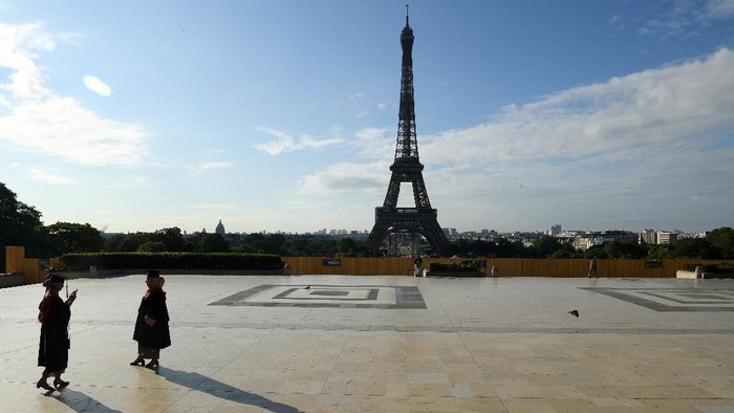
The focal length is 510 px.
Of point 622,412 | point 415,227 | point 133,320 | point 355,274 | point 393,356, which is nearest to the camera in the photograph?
point 622,412

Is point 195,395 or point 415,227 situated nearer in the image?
point 195,395

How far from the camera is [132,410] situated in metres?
6.27

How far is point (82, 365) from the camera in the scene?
8266 mm

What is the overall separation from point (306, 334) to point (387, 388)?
405 cm

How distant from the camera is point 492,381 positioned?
755 centimetres

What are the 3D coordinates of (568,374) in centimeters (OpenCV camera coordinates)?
(315, 263, 790)

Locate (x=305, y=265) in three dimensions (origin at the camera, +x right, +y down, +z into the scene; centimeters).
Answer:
(-373, 361, 3084)

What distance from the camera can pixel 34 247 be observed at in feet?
165

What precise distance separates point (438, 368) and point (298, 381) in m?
2.31

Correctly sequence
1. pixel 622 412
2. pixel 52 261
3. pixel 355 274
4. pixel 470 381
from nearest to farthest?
1. pixel 622 412
2. pixel 470 381
3. pixel 52 261
4. pixel 355 274

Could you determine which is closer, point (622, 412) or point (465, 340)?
point (622, 412)

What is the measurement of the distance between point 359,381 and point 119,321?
300 inches

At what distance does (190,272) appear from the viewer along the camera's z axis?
2816 centimetres

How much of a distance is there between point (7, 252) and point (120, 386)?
20.9m

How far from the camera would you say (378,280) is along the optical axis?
25422 mm

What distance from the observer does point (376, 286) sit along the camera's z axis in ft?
72.2

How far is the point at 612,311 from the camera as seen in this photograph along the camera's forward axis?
583 inches

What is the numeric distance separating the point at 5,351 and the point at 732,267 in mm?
34083

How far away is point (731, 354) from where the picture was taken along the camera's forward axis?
371 inches

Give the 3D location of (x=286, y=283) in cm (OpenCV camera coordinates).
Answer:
(-366, 352, 2314)

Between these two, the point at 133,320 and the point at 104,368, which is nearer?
the point at 104,368

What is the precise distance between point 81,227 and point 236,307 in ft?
181
